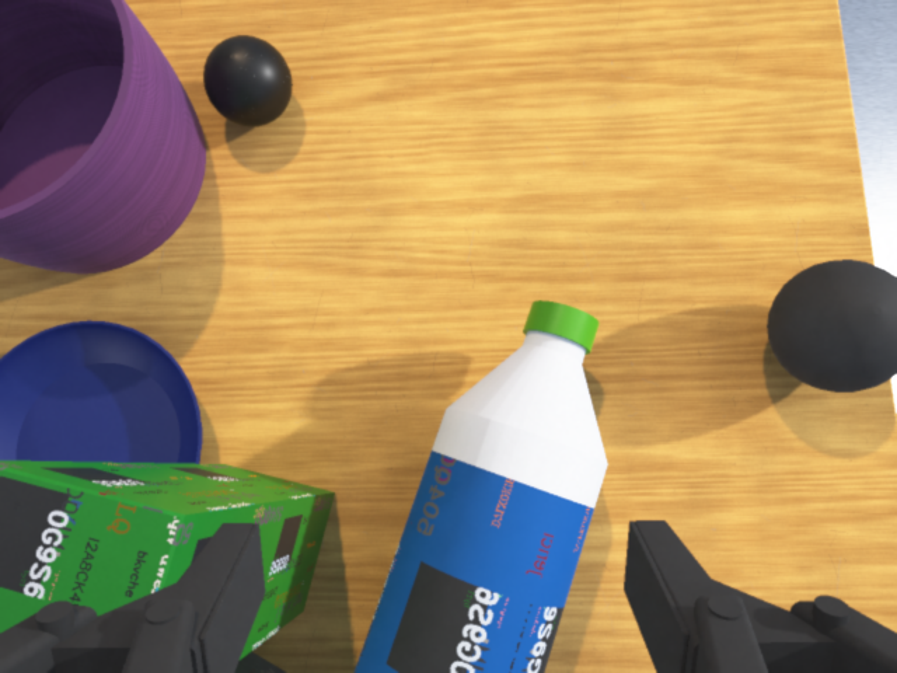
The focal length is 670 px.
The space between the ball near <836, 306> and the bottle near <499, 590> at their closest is 75 millimeters.
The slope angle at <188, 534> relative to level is 90 deg.
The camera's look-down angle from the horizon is 78 deg.
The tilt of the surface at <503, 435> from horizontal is 14 deg.
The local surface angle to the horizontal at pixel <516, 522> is 9 deg.
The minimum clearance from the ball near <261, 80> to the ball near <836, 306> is 249 millimeters.
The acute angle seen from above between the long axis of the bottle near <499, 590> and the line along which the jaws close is 70 deg.
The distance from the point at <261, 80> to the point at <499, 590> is 250 millimeters.
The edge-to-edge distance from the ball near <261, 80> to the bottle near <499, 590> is 161 millimeters.
